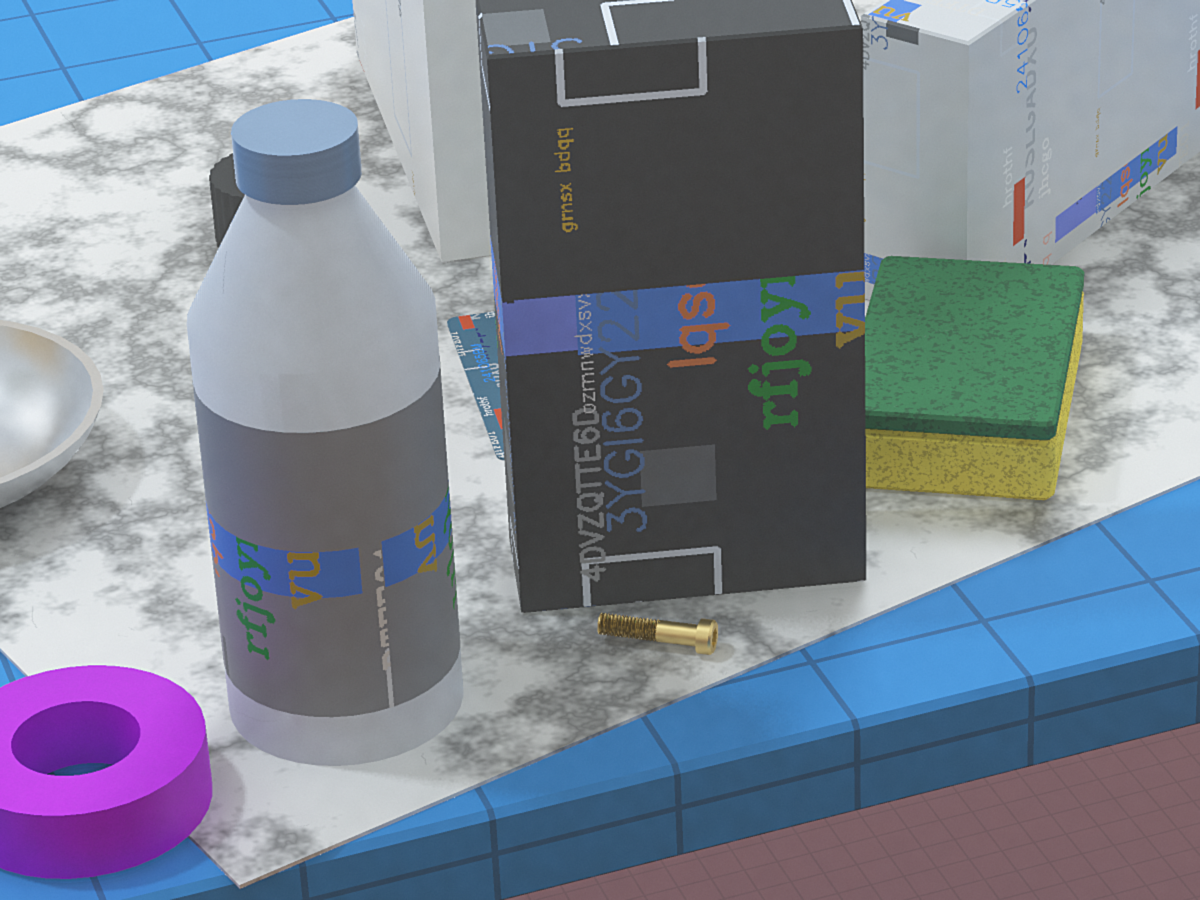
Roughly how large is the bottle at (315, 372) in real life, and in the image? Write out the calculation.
Real size ≈ 17.0 cm
Endpoints: (294, 99), (346, 764)
Size in the image = √((346 − 294)² + (764 − 99)²) = 667 px
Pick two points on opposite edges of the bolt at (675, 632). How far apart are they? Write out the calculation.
Real size ≈ 3.2 cm
Endpoints: (598, 623), (717, 638)
Size in the image = √((717 − 598)² + (638 − 623)²) = 120 px
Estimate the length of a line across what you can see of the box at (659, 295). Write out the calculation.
Real size ≈ 9.5 cm
Endpoints: (495, 306), (864, 283)
Size in the image = √((864 − 495)² + (306 − 283)²) = 370 px
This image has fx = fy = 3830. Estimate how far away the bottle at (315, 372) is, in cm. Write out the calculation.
Depth = focal length × real size ÷ size in the image = 3830 × 17.0 ÷ 667 = 97.6 cm
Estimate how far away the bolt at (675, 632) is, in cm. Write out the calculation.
Depth = focal length × real size ÷ size in the image = 3830 × 3.2 ÷ 120 = 102.1 cm
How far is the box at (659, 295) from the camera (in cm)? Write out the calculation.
Depth = focal length × real size ÷ size in the image = 3830 × 9.5 ÷ 370 = 98.3 cm
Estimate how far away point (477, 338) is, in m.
1.148
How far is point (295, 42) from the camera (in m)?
1.336
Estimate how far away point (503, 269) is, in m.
0.966
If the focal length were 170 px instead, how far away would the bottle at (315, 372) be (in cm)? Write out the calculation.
Depth = focal length × real size ÷ size in the image = 170 × 17.0 ÷ 667 = 4.3 cm
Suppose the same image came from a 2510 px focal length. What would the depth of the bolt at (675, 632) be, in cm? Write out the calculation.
Depth = focal length × real size ÷ size in the image = 2510 × 3.2 ÷ 120 = 66.9 cm
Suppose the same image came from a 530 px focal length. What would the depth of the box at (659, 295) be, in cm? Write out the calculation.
Depth = focal length × real size ÷ size in the image = 530 × 9.5 ÷ 370 = 13.6 cm
